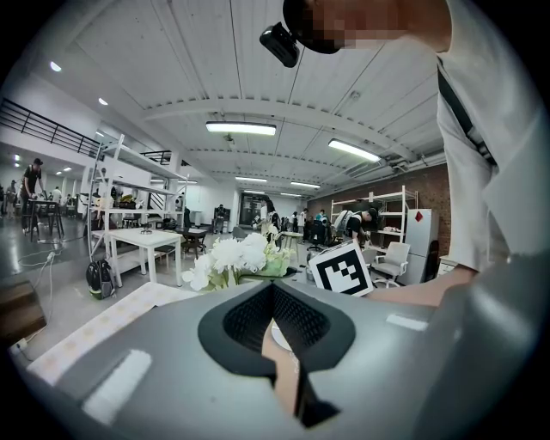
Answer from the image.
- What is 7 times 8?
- It's 56.
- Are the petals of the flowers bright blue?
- No, they're white.
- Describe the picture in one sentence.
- A fisheye view from a gripper shows a large workshop-like room with shelves, tables, people in the background, and a person in a light top close by on the right.
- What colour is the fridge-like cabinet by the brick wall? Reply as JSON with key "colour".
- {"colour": "grey"}
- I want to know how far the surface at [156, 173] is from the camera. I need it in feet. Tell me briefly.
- Approximately 7.3 ft.
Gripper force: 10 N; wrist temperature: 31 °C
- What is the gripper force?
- The gripper force is 10 N.
